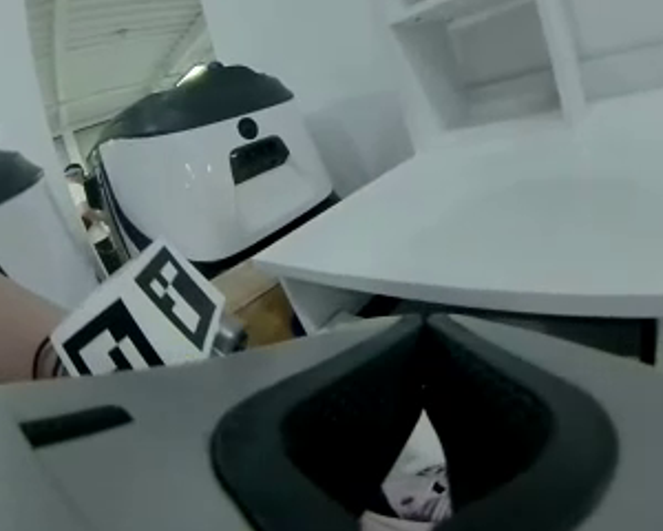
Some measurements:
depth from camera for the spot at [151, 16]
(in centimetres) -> 305.1 centimetres
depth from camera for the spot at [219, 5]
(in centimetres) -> 122.5 centimetres
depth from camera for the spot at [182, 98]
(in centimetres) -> 66.3 centimetres
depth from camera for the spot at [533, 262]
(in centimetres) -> 18.4 centimetres
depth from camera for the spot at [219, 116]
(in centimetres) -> 70.1 centimetres
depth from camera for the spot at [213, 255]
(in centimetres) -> 77.0 centimetres
